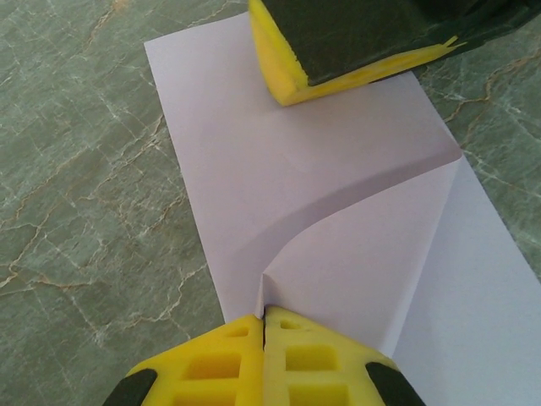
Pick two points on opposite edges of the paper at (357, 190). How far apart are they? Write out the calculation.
True span ≈ 9.8 cm
Opposite edges: (200, 237), (463, 159)
Span in pixels = √((463 − 200)² + (237 − 159)²) = 274 px
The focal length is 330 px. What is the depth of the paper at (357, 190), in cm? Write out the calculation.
Distance = focal length × true span ÷ span in pixels = 330 × 9.8 ÷ 274 = 11.8 cm
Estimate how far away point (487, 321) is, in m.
0.098
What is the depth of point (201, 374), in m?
0.060
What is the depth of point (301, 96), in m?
0.111
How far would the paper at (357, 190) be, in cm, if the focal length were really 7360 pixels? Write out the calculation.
Distance = focal length × true span ÷ span in pixels = 7360 × 9.8 ÷ 274 = 263.2 cm
